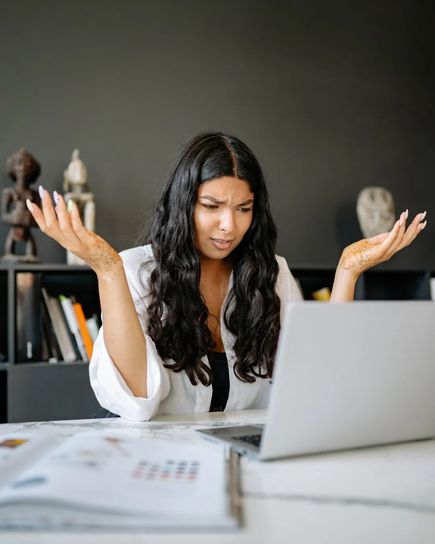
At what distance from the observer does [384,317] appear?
28.7 inches

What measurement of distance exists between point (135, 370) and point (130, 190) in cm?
143

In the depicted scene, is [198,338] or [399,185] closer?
[198,338]

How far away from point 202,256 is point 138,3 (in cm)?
152

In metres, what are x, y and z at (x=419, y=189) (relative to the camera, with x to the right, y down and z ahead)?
(1.09, -0.44, 2.89)

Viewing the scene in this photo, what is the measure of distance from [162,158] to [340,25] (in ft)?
3.95

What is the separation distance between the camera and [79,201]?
2.23 m

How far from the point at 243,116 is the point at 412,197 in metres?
1.01

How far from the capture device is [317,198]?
107 inches

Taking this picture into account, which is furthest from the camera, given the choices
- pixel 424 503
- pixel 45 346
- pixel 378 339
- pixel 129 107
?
pixel 129 107

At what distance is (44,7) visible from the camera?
7.93ft

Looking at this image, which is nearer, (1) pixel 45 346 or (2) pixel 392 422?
(2) pixel 392 422

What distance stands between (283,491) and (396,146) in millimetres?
2562

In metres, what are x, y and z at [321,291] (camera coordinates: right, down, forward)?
(0.47, 0.09, 2.45)

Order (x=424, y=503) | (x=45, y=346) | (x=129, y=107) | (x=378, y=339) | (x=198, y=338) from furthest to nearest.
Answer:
(x=129, y=107), (x=45, y=346), (x=198, y=338), (x=378, y=339), (x=424, y=503)

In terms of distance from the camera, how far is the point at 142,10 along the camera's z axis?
99.7 inches

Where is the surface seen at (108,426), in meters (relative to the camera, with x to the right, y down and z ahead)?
(-0.21, 0.30, 1.05)

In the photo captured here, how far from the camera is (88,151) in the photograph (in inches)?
95.9

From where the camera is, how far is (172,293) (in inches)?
59.1

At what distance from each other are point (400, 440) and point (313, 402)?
0.79 ft

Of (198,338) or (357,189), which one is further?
(357,189)

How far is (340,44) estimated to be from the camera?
110 inches

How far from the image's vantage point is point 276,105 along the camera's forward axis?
2.70 m
